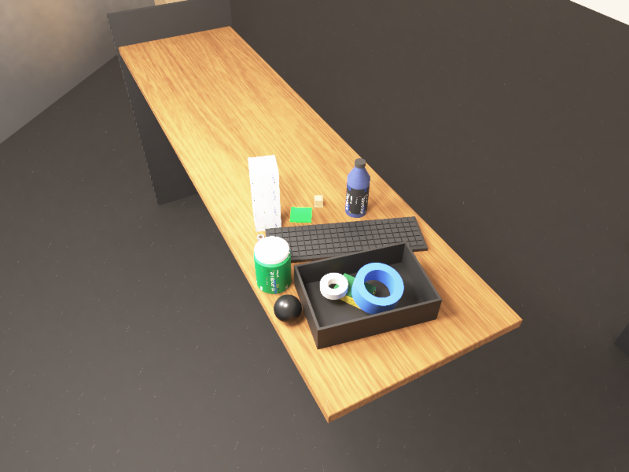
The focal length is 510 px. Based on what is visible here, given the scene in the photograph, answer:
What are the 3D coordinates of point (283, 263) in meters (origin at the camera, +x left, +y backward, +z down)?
(0.074, -1.206, 0.066)

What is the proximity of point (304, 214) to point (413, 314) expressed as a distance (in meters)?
0.470

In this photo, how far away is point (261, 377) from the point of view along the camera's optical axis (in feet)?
7.055

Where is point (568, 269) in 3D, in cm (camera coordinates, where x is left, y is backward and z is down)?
(-130.5, -260.6, 17.1)

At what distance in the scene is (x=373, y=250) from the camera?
1.285 meters

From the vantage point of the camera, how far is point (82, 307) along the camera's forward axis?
2.407 m

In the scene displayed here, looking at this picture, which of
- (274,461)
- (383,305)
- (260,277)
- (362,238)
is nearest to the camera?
(383,305)

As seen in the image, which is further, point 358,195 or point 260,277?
point 358,195

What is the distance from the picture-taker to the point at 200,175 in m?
1.621

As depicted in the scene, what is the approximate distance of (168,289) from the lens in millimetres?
2487

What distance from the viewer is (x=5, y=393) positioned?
2.086 meters

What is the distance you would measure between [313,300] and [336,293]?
78 millimetres

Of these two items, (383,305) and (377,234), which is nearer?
(383,305)

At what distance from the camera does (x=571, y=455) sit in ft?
6.313

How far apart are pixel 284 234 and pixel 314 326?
1.130 feet

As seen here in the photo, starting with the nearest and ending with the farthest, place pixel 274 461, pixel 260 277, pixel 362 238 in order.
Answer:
pixel 260 277 < pixel 362 238 < pixel 274 461

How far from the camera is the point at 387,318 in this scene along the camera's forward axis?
115.7 centimetres

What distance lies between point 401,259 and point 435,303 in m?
0.202

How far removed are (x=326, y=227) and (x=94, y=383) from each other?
4.404 ft

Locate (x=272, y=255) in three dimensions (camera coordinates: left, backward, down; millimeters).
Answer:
(99, -1199, 45)

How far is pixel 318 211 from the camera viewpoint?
1501 millimetres

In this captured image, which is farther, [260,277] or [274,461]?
[274,461]

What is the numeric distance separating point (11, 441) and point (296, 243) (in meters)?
1.462
